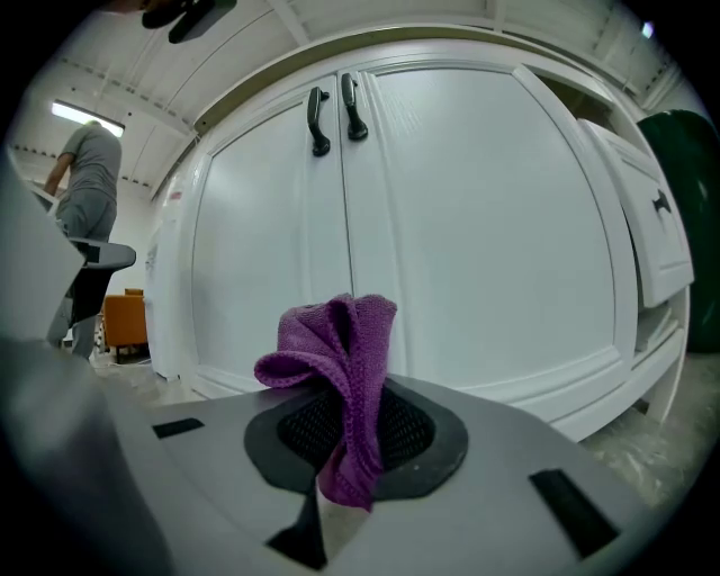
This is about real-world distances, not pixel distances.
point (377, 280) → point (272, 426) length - 9.8 centimetres
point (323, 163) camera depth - 13.3 centimetres
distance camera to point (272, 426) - 4.9 centimetres
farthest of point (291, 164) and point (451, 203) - point (291, 164)
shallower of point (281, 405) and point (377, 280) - point (281, 405)
